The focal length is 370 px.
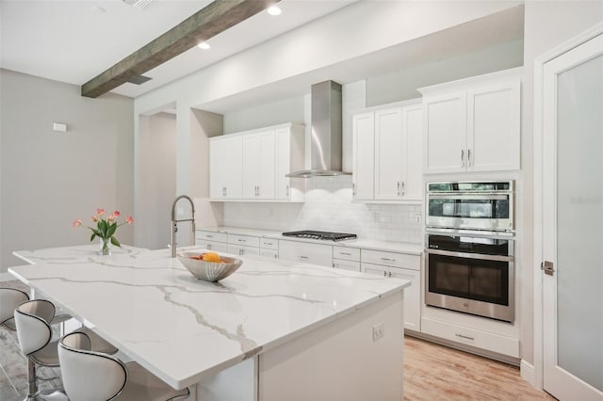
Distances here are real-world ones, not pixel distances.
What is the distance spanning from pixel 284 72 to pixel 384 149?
1.58m

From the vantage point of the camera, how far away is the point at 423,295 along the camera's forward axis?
11.3ft

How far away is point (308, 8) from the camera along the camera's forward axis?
387cm

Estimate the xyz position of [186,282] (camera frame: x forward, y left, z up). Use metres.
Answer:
(2.01, 0.63, -0.45)

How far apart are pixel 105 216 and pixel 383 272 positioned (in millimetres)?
5614

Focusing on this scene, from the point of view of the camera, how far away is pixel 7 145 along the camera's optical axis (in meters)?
5.85

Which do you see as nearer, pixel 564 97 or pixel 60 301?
pixel 60 301

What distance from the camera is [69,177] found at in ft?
21.3

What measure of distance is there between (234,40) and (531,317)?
4.35 meters

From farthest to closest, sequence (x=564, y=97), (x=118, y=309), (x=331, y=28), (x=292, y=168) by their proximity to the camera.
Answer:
(x=292, y=168)
(x=331, y=28)
(x=564, y=97)
(x=118, y=309)

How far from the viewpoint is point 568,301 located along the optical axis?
2436mm

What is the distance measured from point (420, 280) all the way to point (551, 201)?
1316mm

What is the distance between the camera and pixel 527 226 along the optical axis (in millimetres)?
2742

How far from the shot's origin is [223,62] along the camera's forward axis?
17.5ft

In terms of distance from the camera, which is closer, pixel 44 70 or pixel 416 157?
pixel 416 157

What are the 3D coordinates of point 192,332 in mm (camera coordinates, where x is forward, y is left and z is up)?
(1275, 379, -461)

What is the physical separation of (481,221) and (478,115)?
910 mm

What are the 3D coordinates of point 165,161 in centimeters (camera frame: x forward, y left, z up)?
(774, 288, 83)

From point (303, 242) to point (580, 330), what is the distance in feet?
8.94

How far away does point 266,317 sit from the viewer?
1435 millimetres

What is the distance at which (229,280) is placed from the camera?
2074 millimetres

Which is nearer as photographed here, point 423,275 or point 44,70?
point 423,275

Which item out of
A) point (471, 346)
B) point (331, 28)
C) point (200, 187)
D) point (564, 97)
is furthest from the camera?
point (200, 187)
